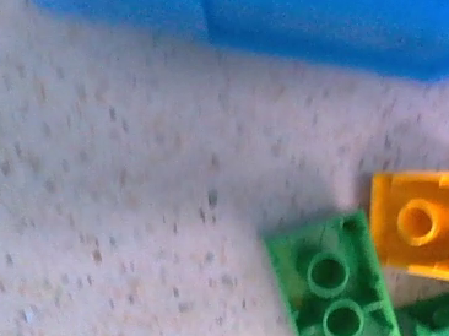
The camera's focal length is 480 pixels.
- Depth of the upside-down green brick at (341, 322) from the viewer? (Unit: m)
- Roughly 0.142 meters.
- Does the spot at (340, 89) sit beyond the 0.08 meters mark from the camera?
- yep
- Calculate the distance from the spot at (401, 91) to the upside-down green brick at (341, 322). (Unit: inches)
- Approximately 3.3 inches.
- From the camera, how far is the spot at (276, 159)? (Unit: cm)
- I'd say 16.2 centimeters.
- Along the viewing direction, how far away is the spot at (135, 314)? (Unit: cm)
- Depth: 15.8 centimeters.
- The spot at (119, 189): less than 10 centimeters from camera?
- nope
